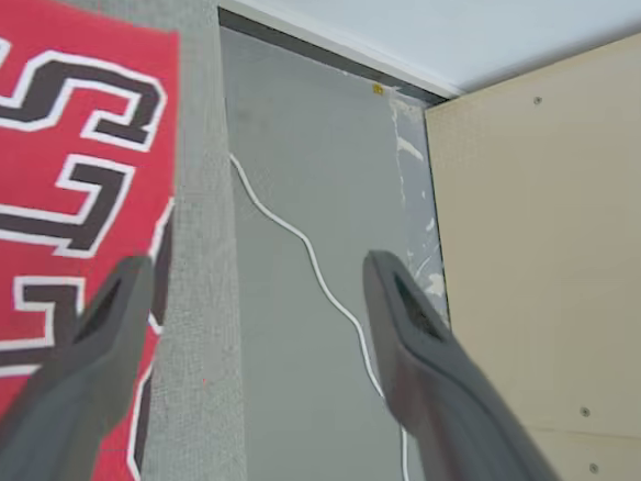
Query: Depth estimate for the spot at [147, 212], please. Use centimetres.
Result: Looks like 22.5 cm.
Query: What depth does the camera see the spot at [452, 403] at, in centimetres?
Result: I'd estimate 7.9 cm.
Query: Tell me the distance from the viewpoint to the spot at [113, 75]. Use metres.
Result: 0.220 m or so.
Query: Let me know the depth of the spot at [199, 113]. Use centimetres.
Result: Somewhere near 27.1 cm.
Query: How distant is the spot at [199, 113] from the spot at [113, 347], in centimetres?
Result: About 20.8 cm apart.
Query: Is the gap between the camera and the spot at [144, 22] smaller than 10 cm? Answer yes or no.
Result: No.
